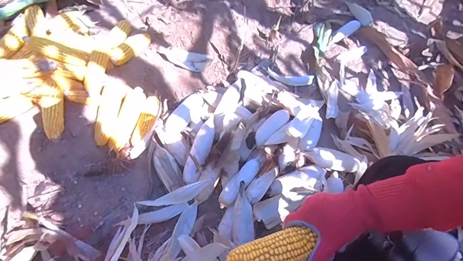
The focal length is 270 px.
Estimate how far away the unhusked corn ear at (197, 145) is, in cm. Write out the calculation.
Opposite edges: (213, 115), (187, 184)
Physical span ≈ 21.7 cm
Apparent span = √((213 − 187)² + (184 − 115)²) = 74 px
Depth = focal length × physical span ÷ apparent span = 270 × 21.7 ÷ 74 = 79.2 cm
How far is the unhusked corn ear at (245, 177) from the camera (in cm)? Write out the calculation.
Opposite edges: (262, 155), (219, 207)
Physical span ≈ 18.2 cm
Apparent span = √((262 − 219)² + (207 − 155)²) = 67 px
Depth = focal length × physical span ÷ apparent span = 270 × 18.2 ÷ 67 = 73.3 cm
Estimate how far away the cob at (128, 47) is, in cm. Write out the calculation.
Opposite edges: (112, 62), (148, 34)
Physical span ≈ 15.3 cm
Apparent span = √((148 − 112)² + (62 − 34)²) = 46 px
Depth = focal length × physical span ÷ apparent span = 270 × 15.3 ÷ 46 = 89.8 cm
